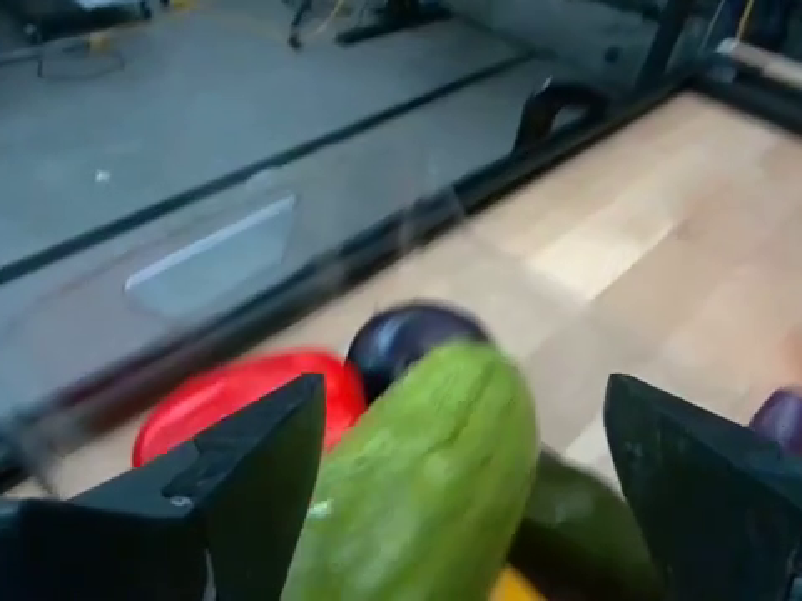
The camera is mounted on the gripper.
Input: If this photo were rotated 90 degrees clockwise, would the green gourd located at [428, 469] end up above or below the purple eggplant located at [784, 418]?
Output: above
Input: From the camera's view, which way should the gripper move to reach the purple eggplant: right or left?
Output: right
